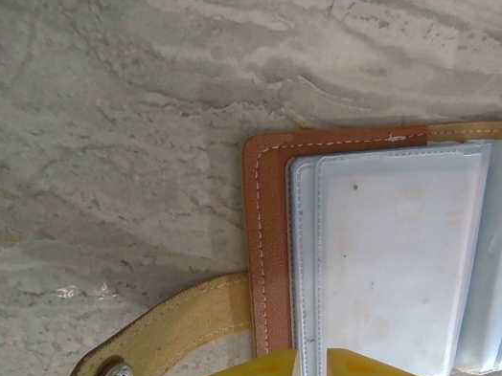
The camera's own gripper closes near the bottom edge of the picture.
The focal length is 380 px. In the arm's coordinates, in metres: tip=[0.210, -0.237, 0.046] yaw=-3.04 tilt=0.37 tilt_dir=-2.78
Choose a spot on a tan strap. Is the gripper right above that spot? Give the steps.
Tan strap: at (210, 311)
Going straight down, the gripper lands at: (280, 309)
Offset right in the image ≈ -0.022 m
Offset up in the image ≈ 0.002 m
Image right, in the arm's axes = (cos(yaw), sin(yaw)) = (cos(-3.04), sin(-3.04)) = (-0.995, -0.101)
Image up, in the arm's axes = (-sin(yaw), cos(yaw)) = (0.101, -0.995)
Move = offset right × image right + offset up × image up = -0.022 × (-0.995, -0.101) + 0.002 × (0.101, -0.995) = (0.022, 0.000) m
Goal = tip + move = (0.210, -0.237) + (0.022, 0.000) = (0.232, -0.237) m
Distance to move = √(0.022² + 0.000²) = 0.022 m
Lined up (within 0.02 m)? 0.022 ≥ 0.02, so no
